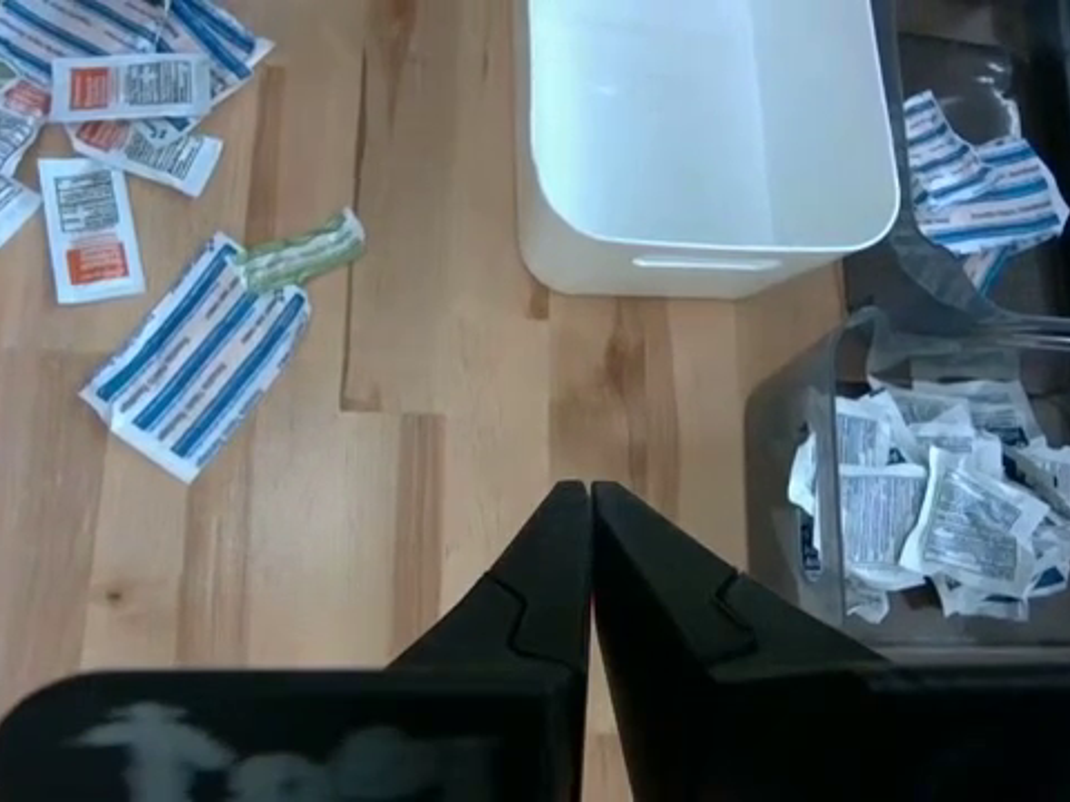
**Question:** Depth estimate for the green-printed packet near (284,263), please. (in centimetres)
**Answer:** ~30.4 cm.

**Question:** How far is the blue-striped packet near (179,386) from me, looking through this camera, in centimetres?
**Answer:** ~28.8 cm.

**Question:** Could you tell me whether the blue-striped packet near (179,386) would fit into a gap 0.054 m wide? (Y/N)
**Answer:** N.

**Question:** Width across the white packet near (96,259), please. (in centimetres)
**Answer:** ~3.3 cm.

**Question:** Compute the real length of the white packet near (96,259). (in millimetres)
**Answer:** ~60 mm.

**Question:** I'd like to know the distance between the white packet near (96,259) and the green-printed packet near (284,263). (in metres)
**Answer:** ~0.073 m.

